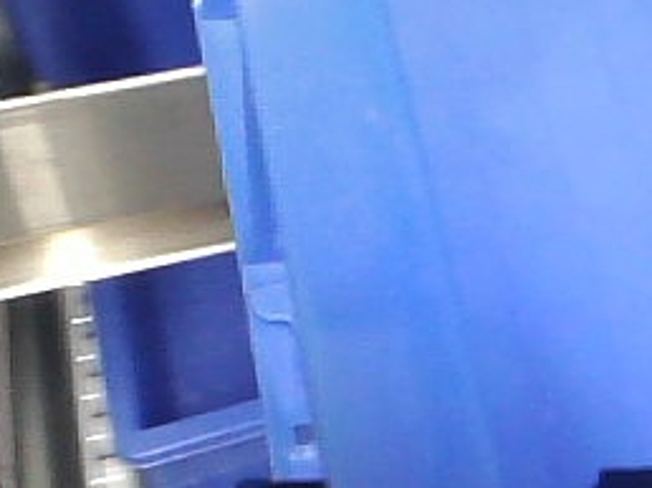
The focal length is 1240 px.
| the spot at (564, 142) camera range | 11.7 inches |
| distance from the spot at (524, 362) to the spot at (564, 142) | 2.3 inches |
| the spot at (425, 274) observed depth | 4.5 inches |
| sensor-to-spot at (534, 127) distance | 11.8 inches |
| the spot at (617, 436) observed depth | 10.6 inches |
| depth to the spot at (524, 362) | 10.7 inches |
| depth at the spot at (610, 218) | 11.4 inches |
